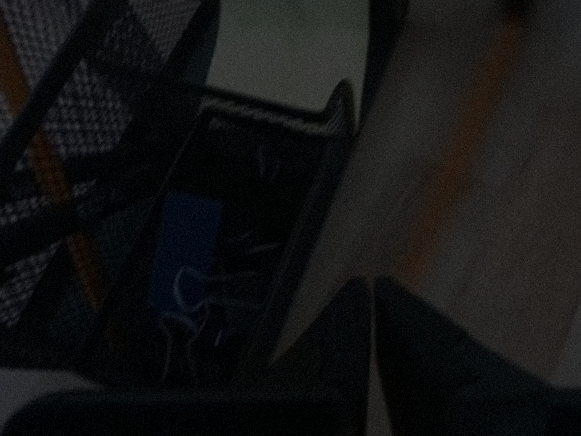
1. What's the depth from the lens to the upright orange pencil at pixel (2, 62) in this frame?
131 mm
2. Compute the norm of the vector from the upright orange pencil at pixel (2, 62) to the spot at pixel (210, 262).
85 mm
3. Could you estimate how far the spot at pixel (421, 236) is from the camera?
177 mm
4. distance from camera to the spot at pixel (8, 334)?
129 mm
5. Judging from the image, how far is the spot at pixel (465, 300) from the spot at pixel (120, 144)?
136 mm
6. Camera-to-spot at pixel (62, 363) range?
149 mm
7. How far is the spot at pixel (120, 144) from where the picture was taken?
153 mm
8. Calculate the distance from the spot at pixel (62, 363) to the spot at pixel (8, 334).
25 mm
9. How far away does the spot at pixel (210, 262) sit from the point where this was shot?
160 mm
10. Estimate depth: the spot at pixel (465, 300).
165 mm
